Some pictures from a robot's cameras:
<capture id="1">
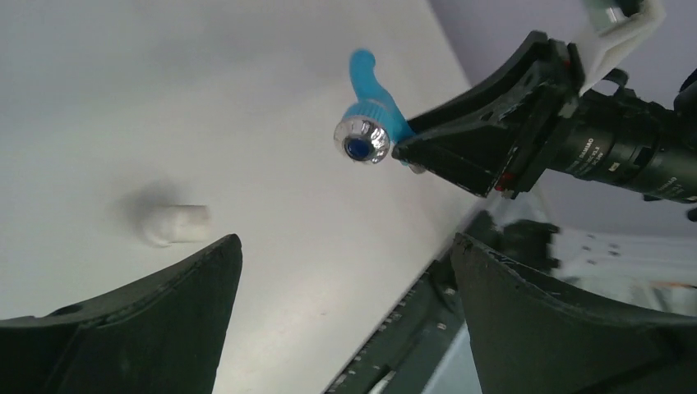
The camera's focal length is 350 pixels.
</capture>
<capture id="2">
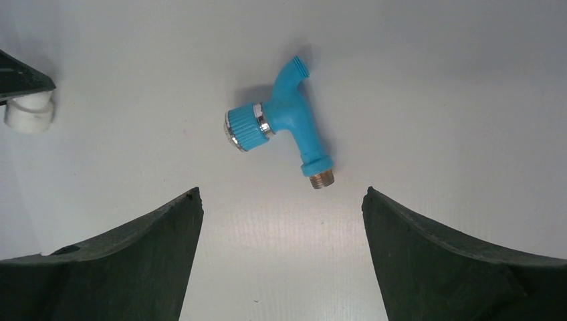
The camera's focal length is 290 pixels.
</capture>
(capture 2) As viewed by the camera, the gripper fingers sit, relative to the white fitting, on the right.
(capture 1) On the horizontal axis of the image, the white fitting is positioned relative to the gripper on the left.
